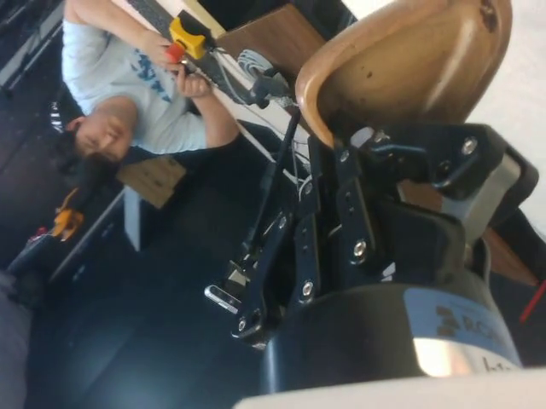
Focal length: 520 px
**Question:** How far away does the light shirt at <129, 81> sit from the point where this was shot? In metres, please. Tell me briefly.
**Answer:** Somewhere near 1.71 m.

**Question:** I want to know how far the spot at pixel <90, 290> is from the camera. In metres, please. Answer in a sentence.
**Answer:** It's about 3.74 m away.

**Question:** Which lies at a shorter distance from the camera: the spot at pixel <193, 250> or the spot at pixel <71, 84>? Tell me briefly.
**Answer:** Closer: the spot at pixel <71, 84>

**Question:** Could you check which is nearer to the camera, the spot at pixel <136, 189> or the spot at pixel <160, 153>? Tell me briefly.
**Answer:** The spot at pixel <160, 153>, it seems.

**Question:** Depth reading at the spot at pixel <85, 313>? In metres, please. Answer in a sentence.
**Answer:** I'd say 3.49 m.

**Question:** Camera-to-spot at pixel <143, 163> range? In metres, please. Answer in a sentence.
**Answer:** The camera is 3.25 m from the spot at pixel <143, 163>.

